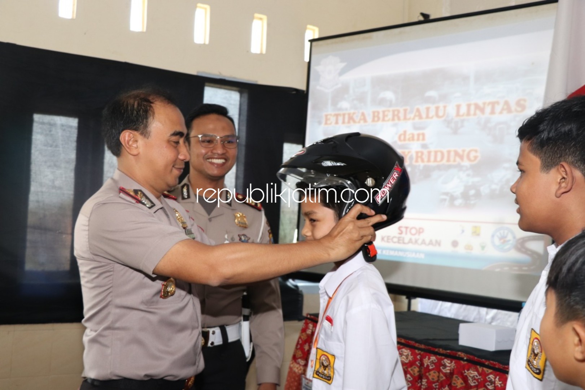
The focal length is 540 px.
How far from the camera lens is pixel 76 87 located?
129 inches

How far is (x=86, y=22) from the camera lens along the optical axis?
3.48 metres

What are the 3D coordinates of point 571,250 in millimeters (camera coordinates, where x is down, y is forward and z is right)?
(97, 957, 492)

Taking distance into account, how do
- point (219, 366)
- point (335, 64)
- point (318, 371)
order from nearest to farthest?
1. point (318, 371)
2. point (219, 366)
3. point (335, 64)

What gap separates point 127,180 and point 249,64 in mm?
2461

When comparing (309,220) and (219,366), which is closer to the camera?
(309,220)

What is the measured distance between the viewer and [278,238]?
156 inches

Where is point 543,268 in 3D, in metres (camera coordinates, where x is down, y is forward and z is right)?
(0.37, 2.76, 1.28)

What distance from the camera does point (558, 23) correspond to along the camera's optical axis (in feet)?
8.62

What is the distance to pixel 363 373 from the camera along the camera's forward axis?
138cm

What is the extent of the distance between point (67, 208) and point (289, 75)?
1967mm

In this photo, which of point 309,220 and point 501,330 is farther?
point 501,330

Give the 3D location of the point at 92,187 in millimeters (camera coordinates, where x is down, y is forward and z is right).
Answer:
(-48, 3336, -1230)

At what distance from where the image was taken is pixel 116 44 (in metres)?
3.59

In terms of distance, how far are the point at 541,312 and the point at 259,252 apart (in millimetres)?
790

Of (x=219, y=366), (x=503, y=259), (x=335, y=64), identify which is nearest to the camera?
(x=219, y=366)

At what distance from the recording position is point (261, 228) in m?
2.80

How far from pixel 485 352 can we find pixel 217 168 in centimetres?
150

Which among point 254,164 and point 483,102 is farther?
point 254,164

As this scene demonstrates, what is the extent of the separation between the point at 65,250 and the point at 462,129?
2.45 metres

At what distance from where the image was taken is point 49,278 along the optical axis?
321cm

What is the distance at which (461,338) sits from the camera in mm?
2482

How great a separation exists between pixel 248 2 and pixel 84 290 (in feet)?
9.52
